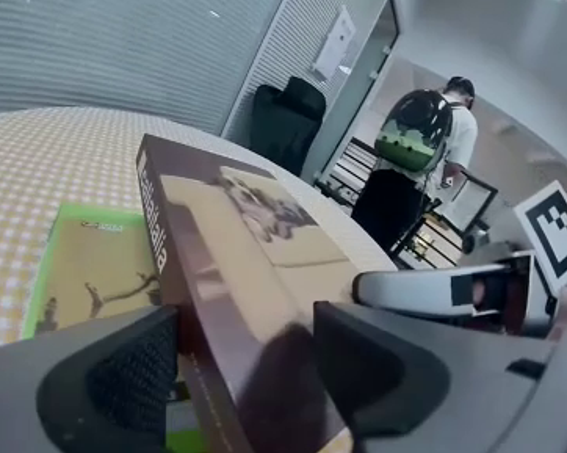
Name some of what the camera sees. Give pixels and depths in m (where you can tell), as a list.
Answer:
- brown book [220,264]: 0.105 m
- green backpack [418,132]

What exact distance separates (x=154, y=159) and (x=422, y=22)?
11.276ft

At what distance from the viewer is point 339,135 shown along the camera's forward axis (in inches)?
104.34

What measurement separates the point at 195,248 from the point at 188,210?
22 millimetres

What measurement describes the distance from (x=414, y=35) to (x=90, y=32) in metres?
3.174

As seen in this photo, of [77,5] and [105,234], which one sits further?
[77,5]

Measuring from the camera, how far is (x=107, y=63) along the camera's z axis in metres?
0.486

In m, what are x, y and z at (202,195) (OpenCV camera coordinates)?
(-0.045, -0.017, 0.126)

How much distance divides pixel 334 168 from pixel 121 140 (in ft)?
9.849

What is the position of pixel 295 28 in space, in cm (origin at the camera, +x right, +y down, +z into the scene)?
(10.2, -100.9, 98.6)

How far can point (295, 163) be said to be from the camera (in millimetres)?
1414

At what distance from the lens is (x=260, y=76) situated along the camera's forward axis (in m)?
1.037

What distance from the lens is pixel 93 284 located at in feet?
0.518

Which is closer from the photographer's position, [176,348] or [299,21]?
[176,348]

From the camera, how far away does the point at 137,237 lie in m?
0.222

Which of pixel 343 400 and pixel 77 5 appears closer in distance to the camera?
pixel 343 400

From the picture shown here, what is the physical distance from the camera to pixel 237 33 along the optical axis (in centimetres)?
77.4

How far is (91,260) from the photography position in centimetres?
17.2
